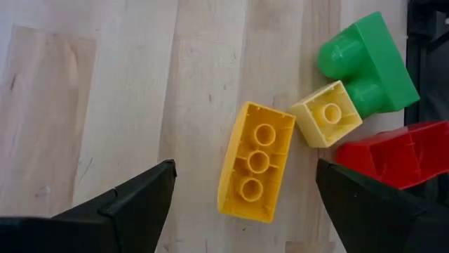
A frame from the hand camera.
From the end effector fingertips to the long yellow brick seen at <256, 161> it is 1.2cm.
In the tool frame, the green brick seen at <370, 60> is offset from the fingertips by 7.7cm right, 4.8cm up and 4.5cm forward.
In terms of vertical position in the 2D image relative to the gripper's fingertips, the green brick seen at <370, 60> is further up.
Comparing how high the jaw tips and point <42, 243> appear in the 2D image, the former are higher.
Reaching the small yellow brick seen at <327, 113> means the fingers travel 5.0cm right, 1.8cm up and 3.4cm forward.
